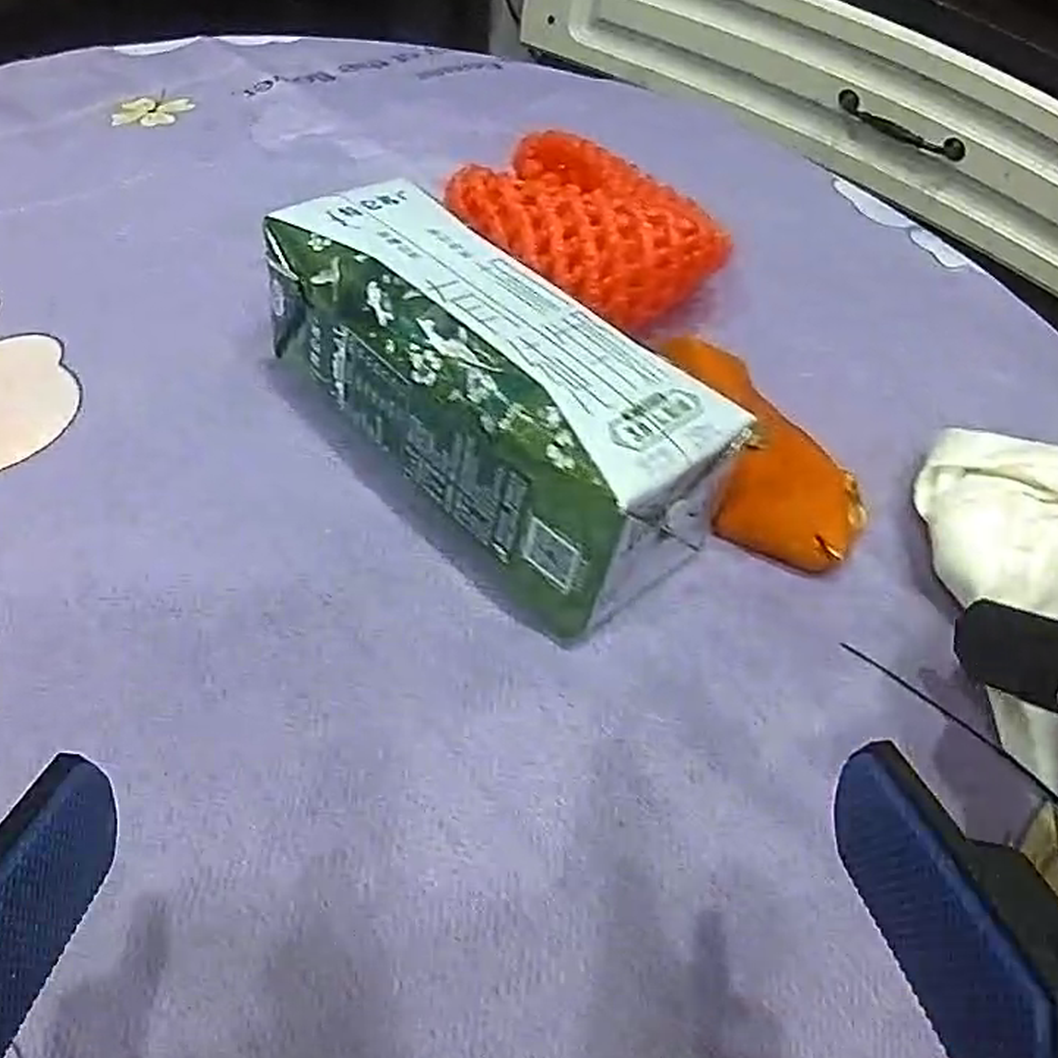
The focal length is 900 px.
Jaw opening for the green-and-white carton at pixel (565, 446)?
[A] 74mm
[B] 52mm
[B] 52mm
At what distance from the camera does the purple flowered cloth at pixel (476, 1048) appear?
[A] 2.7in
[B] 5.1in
[B] 5.1in
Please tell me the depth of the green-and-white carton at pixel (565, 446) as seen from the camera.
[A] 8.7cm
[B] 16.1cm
[B] 16.1cm
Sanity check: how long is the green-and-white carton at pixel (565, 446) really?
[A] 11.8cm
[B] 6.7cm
[A] 11.8cm
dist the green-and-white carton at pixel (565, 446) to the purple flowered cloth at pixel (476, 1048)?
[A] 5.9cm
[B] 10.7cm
[B] 10.7cm
